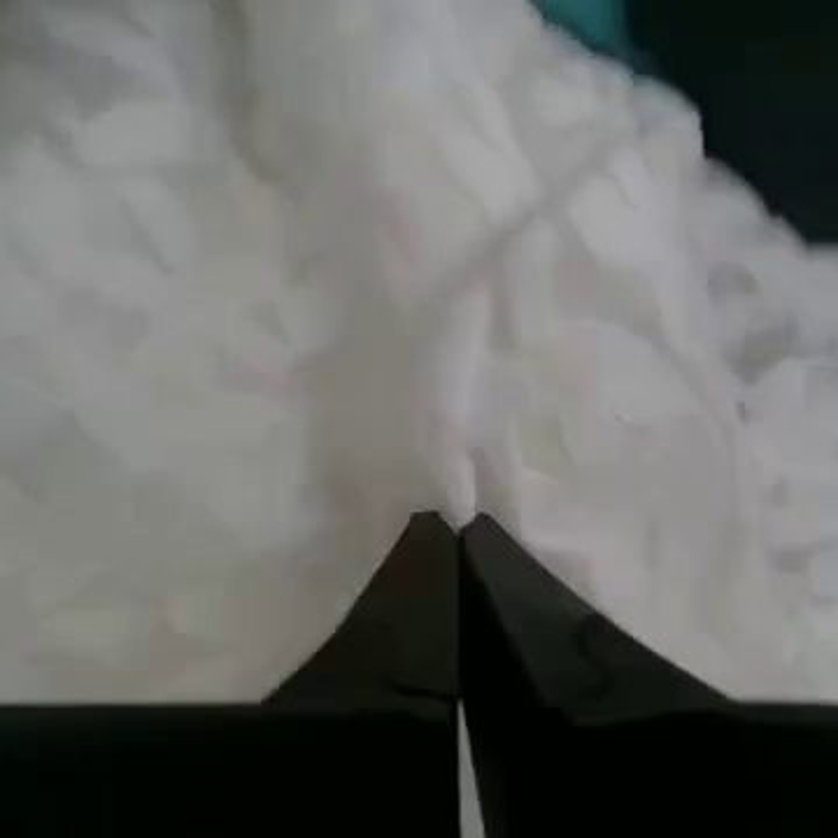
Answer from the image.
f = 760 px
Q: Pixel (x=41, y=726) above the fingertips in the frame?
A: no
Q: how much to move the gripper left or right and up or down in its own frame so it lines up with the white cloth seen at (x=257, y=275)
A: 33 millimeters to the left, 31 millimeters up
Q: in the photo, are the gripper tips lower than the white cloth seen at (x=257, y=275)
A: yes
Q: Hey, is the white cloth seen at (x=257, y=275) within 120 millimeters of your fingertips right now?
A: yes
